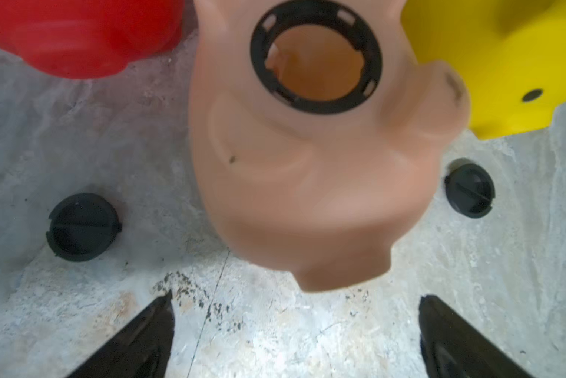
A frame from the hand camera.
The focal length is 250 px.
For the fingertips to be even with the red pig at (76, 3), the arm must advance 0.044 m.
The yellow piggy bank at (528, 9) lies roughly 0.146 m from the fingertips.
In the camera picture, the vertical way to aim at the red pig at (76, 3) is up.
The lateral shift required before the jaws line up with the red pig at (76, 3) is 0.080 m to the left.
